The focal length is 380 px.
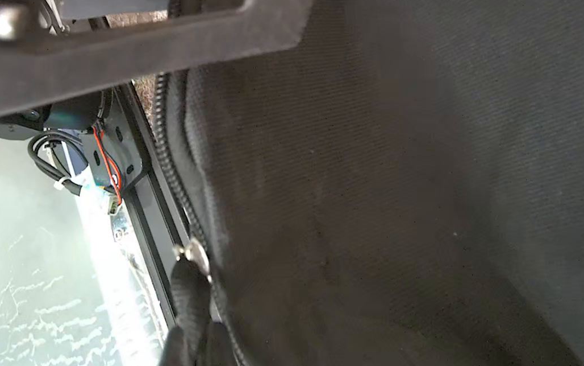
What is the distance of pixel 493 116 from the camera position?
5.86 inches

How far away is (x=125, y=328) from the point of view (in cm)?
34.9

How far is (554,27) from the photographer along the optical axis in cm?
14.1

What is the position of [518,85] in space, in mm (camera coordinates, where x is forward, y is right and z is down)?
(146, 72, -32)

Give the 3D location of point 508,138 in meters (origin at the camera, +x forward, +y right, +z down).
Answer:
(0.148, 0.069, -0.016)

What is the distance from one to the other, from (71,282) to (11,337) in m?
0.160

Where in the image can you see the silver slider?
(194, 251)

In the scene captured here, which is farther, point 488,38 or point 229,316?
point 488,38

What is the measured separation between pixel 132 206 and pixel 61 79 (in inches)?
11.63

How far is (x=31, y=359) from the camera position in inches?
16.64

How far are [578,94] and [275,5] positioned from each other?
0.339 feet

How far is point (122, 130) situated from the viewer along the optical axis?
0.334 metres

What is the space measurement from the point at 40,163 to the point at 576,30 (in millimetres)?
419

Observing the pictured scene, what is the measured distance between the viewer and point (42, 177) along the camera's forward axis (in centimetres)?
40.8

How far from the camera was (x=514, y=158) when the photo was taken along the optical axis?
0.485ft

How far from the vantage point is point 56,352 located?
1.312 ft
